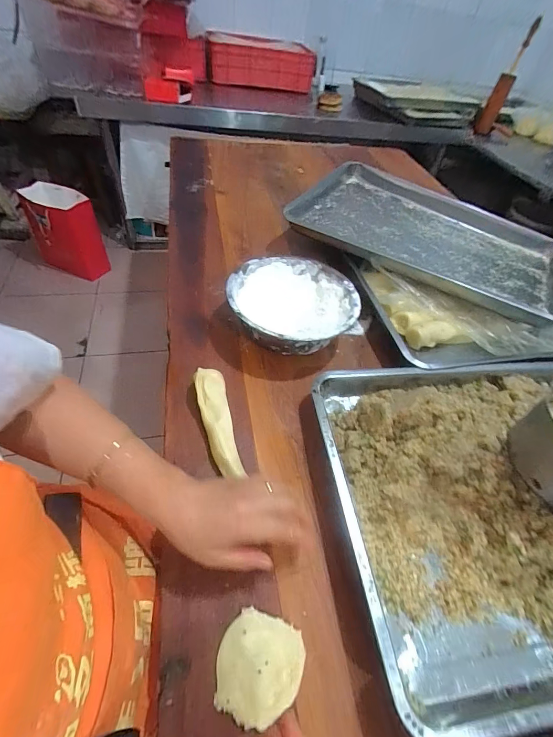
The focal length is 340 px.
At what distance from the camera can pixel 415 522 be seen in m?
0.40

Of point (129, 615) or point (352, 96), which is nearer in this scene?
point (129, 615)

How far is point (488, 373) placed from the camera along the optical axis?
0.56 m

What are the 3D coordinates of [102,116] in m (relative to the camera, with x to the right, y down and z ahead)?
(-0.764, -1.107, 1.471)

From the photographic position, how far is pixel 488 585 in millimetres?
375

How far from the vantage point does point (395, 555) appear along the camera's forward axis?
384 mm

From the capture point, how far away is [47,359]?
0.29 meters

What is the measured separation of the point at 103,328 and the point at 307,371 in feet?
4.30

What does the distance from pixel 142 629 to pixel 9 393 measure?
0.880 feet

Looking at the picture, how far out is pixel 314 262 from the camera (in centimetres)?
65.4

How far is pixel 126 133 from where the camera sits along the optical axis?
57.84 inches

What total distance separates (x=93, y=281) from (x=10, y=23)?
3.508 ft

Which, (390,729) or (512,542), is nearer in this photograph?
(390,729)

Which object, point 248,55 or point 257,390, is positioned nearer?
point 257,390

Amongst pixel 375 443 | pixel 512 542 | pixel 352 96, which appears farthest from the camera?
pixel 352 96

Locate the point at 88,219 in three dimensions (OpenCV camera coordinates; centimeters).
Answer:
(-88.8, -70.4, 158.1)

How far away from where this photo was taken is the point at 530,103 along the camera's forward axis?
6.404ft

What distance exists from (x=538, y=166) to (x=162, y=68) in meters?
1.79

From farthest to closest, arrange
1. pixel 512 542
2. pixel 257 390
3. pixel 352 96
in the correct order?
pixel 352 96, pixel 257 390, pixel 512 542

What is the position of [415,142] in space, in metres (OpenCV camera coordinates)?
(0.647, -1.055, 1.561)

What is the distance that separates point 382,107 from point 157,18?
1068 mm

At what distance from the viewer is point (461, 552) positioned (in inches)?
15.43

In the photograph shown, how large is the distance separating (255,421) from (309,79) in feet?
6.78
